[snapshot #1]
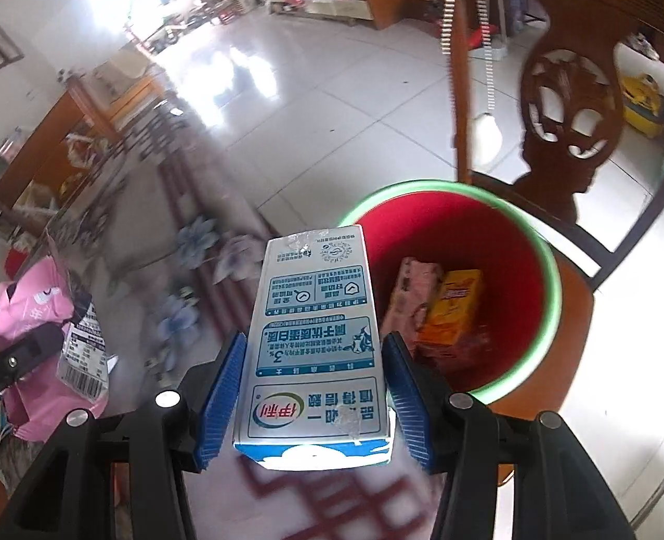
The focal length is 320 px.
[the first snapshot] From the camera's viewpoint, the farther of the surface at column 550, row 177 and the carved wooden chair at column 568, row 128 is the surface at column 550, row 177.
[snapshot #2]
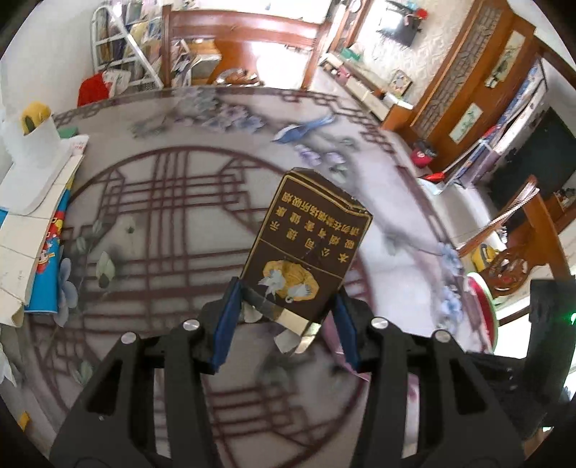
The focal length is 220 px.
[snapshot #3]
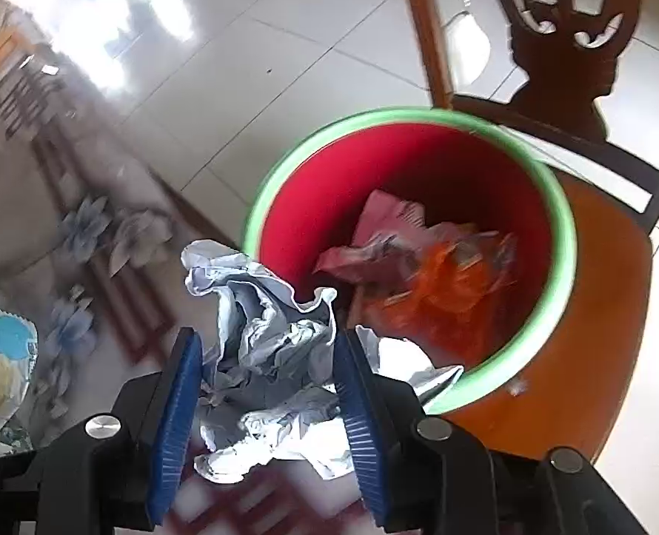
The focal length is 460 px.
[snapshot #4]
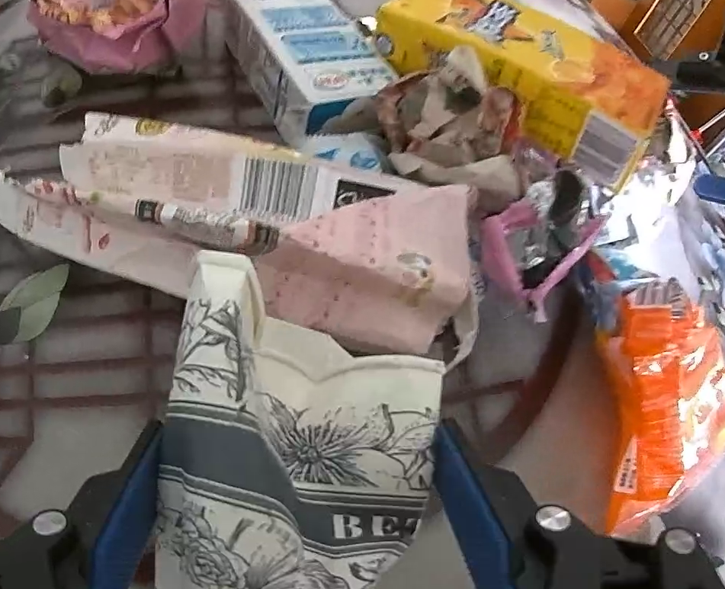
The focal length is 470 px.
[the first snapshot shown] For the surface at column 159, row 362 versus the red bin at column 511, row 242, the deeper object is the red bin at column 511, row 242.
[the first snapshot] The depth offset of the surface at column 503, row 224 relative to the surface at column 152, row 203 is -67 mm.
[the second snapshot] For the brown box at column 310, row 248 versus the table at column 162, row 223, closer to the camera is the brown box.
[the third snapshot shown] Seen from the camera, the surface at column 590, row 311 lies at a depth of 487 mm.
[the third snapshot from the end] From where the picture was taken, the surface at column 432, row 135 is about 1881 mm away.
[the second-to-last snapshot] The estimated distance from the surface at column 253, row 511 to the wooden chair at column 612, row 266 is 508 mm.
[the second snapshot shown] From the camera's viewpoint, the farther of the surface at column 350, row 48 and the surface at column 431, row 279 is the surface at column 350, row 48.
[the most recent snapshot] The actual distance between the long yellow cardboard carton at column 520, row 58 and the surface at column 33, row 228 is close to 201 mm.
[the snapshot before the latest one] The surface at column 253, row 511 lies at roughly 199 mm from the camera.
